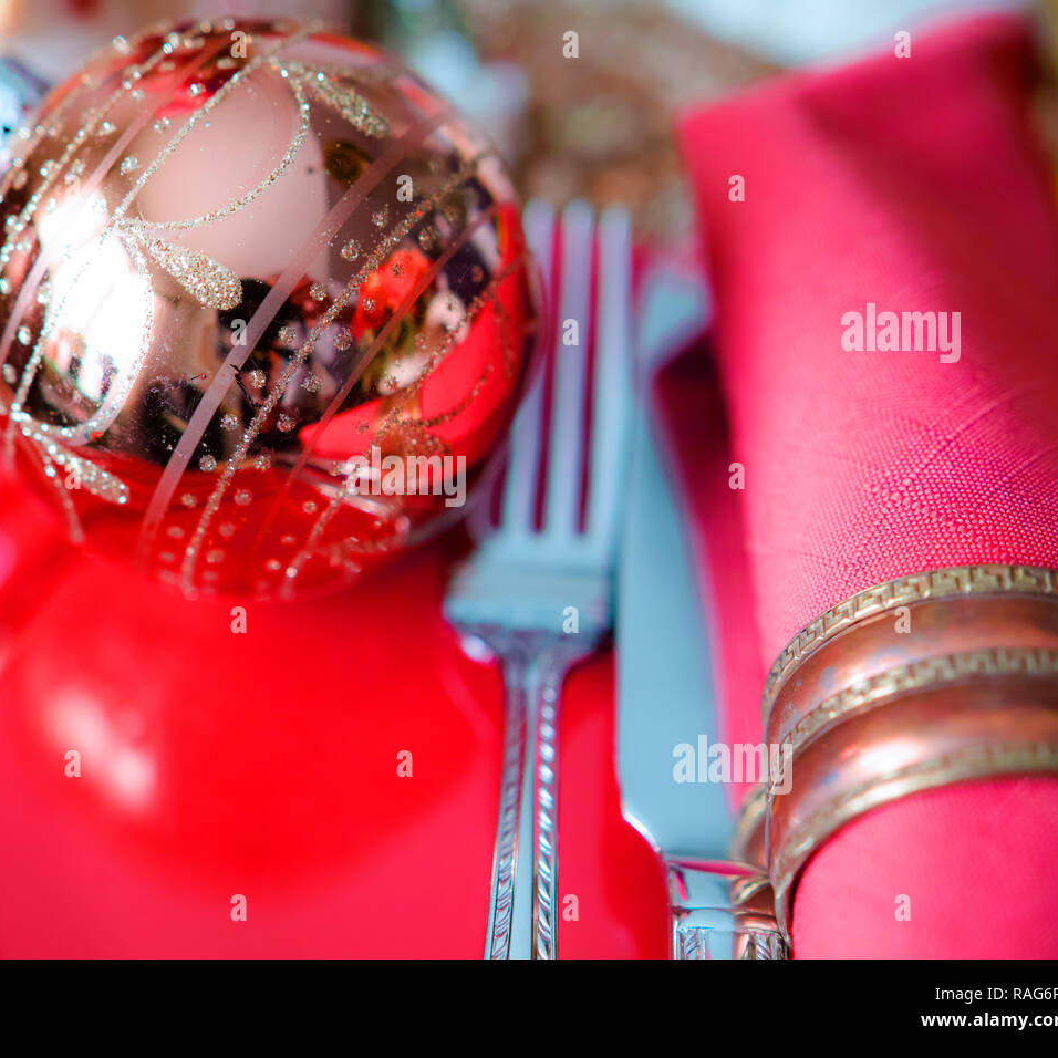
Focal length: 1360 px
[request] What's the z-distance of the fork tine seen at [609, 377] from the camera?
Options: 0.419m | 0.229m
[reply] 0.229m
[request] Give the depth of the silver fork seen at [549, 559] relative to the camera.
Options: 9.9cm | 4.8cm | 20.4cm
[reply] 20.4cm
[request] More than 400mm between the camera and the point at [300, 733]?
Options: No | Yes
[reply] No
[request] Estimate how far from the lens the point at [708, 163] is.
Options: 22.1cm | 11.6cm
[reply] 22.1cm
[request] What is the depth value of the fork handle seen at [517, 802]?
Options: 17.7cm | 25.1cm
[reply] 17.7cm
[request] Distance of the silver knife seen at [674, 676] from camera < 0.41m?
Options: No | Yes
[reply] Yes
